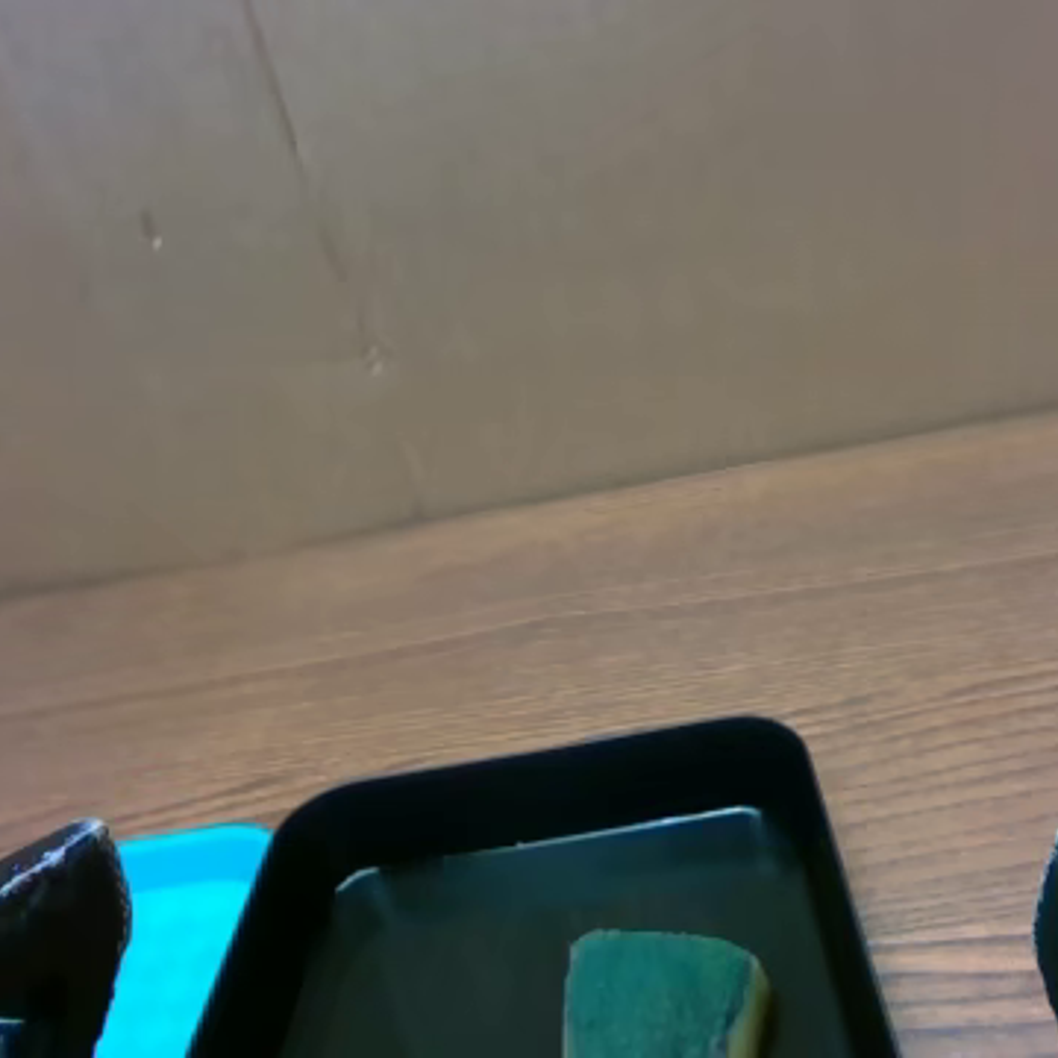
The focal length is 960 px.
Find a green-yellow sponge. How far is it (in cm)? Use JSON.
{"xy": [671, 1003], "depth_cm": 25.4}
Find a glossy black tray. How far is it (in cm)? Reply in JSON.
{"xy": [530, 809], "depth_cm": 34.7}
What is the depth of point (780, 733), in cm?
32.2
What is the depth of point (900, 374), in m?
0.604
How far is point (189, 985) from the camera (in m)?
0.332
